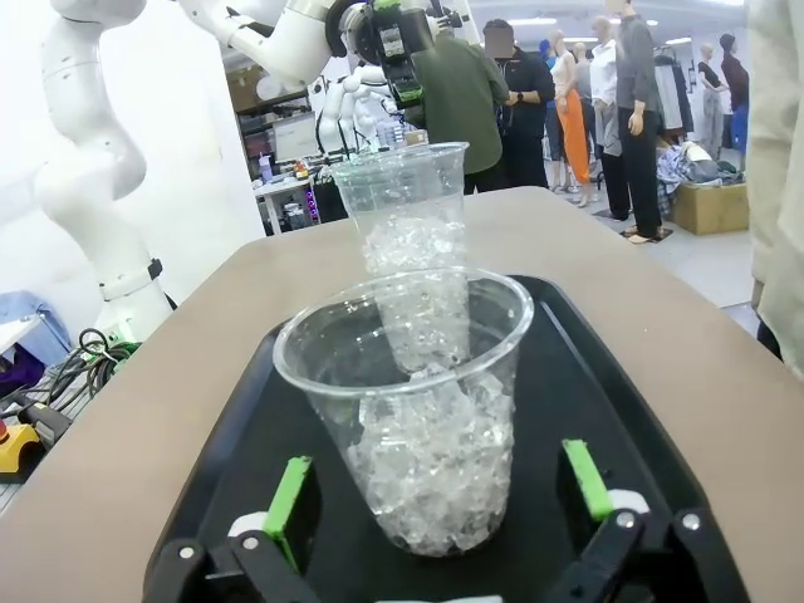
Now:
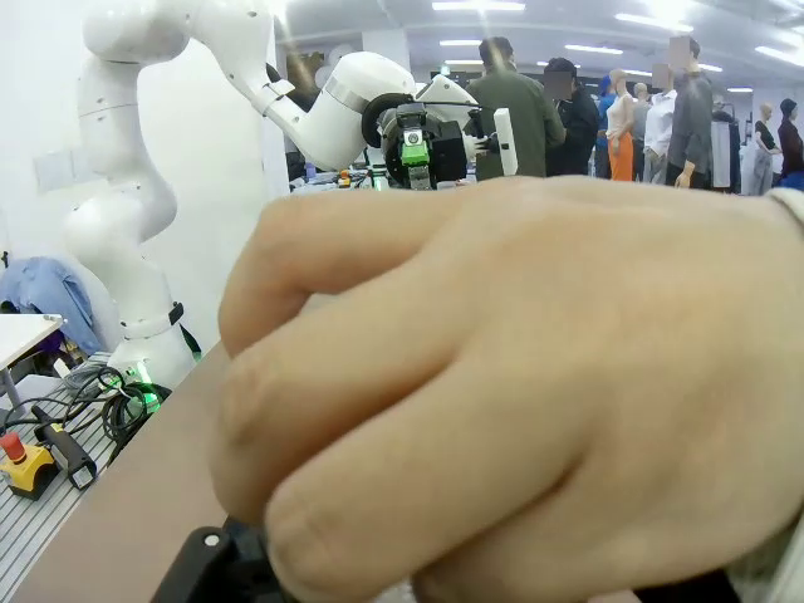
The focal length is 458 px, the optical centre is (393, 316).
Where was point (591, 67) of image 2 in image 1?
[528, 41]
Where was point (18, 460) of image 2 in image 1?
[1, 439]
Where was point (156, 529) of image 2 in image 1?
[151, 424]
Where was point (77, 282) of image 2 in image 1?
[50, 309]
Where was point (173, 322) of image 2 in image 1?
[153, 277]
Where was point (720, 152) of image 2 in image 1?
[667, 94]
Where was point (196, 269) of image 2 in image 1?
[168, 272]
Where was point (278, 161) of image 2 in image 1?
[234, 150]
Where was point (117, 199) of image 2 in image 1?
[87, 153]
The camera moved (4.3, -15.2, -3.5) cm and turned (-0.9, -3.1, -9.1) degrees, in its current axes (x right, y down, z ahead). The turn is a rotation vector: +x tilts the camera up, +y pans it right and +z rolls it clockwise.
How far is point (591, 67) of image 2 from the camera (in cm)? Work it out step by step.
In image 1: (528, 41)
Lens distortion: too large to triangulate
Depth by eye ≈ 441.3 cm
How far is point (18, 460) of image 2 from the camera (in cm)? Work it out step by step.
In image 1: (1, 439)
Lens distortion: too large to triangulate
Depth by eye ≈ 52.9 cm
